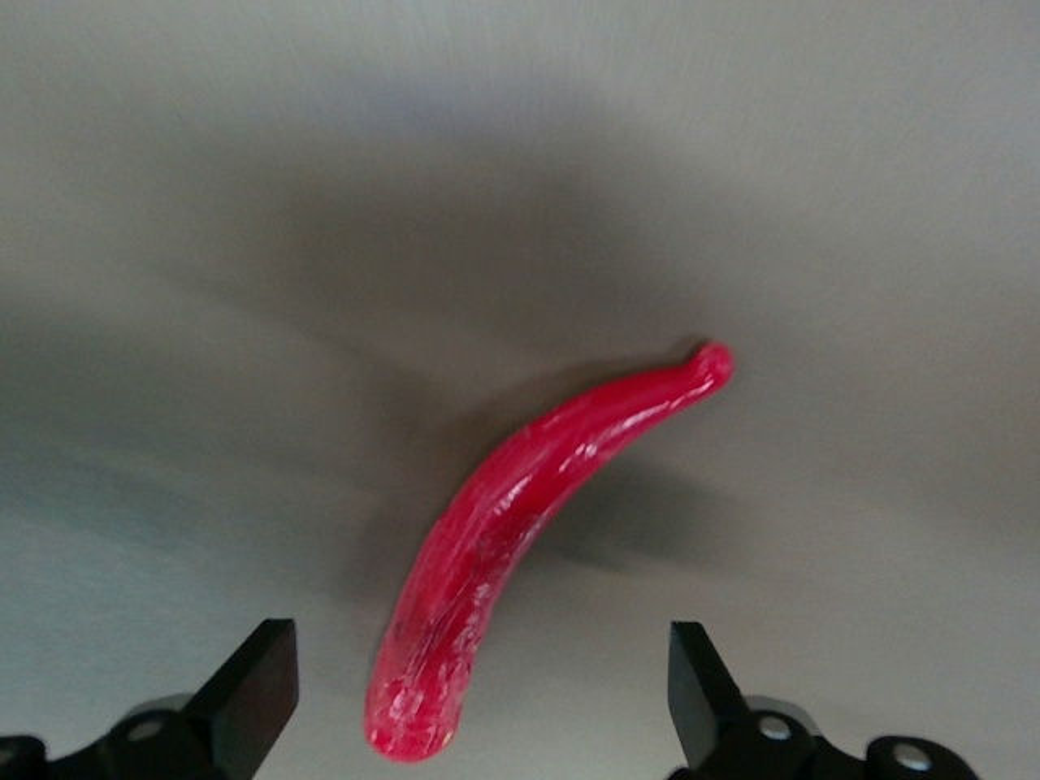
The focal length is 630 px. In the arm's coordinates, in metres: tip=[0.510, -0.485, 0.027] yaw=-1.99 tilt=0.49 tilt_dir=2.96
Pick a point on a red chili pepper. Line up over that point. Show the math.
Red chili pepper: at (467, 559)
Where the gripper would land: (484, 626)
Gap right in the picture ≈ -0.003 m
Gap up in the picture ≈ 0.022 m
Picture right, in the arm's axes = (cos(yaw), sin(yaw)) = (cos(-1.99), sin(-1.99)) = (-0.407, -0.913)
Picture up, in the arm's axes = (-sin(yaw), cos(yaw)) = (0.913, -0.407)
Move = gap right × picture right + gap up × picture up = -0.003 × (-0.407, -0.913) + 0.022 × (0.913, -0.407) = (0.021, -0.006) m
New position = tip + move = (0.510, -0.485) + (0.021, -0.006) = (0.531, -0.491) m
Length of the move = √(0.021² + (-0.006)²) = 0.022 m
Lined up already (within 0.02 m)? 0.022 ≥ 0.02, so no
